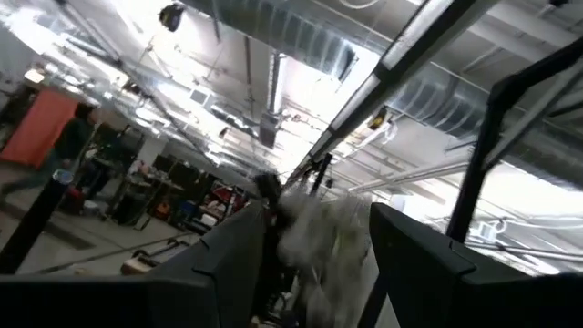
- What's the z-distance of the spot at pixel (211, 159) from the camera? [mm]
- 5900 mm.
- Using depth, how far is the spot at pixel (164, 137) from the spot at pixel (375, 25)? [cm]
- 479.3 cm.
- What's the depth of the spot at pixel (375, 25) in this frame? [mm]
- 2217 mm.
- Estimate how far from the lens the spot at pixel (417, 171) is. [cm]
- 420.6 cm.
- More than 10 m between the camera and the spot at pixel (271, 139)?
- Nope.
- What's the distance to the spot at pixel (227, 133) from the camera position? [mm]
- 5853 mm.
